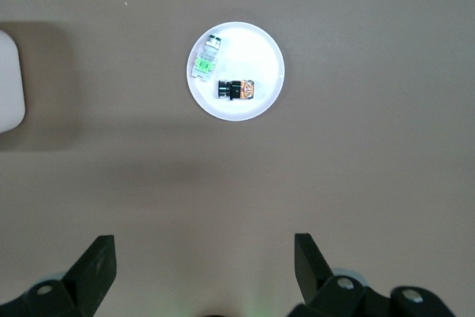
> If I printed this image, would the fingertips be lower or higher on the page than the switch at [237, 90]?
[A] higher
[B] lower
[B] lower
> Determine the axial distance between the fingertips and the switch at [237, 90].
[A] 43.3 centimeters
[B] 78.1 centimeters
[A] 43.3 centimeters
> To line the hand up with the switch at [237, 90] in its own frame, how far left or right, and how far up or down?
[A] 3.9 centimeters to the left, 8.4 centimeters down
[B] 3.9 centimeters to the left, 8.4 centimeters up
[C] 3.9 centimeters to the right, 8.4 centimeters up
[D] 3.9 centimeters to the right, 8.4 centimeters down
[C] 3.9 centimeters to the right, 8.4 centimeters up
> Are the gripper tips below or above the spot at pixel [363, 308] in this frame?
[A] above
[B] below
[A] above
